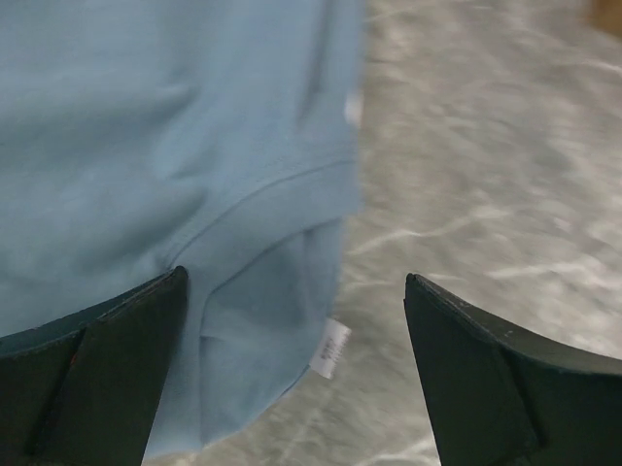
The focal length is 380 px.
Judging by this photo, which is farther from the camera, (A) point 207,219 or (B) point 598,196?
(B) point 598,196

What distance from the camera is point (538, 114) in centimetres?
27.3

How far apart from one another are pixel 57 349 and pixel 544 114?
317 mm

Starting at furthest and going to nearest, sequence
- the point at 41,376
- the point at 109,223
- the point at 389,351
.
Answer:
1. the point at 389,351
2. the point at 109,223
3. the point at 41,376

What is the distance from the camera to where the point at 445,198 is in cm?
26.7

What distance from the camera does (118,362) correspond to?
0.098 meters

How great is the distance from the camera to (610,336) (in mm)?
279

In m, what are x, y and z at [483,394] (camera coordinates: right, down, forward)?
(0.038, 0.035, 0.083)

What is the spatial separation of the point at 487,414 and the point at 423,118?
22.4cm

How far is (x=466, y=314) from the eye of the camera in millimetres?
100

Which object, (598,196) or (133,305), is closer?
(133,305)

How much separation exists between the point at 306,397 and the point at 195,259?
0.135m

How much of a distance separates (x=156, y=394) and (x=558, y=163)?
0.295 metres

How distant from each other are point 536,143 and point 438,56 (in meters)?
0.095

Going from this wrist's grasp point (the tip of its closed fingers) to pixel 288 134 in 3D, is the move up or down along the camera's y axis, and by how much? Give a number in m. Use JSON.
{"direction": "up", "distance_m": 0.072}

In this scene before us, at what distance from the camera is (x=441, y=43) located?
266 millimetres

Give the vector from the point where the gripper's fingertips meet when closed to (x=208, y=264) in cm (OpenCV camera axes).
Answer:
(-4.4, -0.3, 3.8)

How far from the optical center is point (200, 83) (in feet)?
0.677

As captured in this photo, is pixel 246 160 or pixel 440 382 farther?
pixel 246 160

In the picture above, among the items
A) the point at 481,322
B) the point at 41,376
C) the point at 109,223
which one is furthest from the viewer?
the point at 109,223

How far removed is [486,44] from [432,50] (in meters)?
0.040

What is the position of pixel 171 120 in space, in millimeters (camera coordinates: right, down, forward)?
(-74, -61, 202)

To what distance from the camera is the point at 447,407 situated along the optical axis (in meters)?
0.104

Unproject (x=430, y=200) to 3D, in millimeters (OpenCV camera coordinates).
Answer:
(84, -25, 266)

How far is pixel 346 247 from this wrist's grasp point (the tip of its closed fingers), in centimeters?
11.7

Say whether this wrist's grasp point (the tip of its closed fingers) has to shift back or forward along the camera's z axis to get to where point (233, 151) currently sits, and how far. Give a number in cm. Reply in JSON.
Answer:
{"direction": "forward", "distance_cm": 5.0}

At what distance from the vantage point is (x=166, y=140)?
0.200 meters
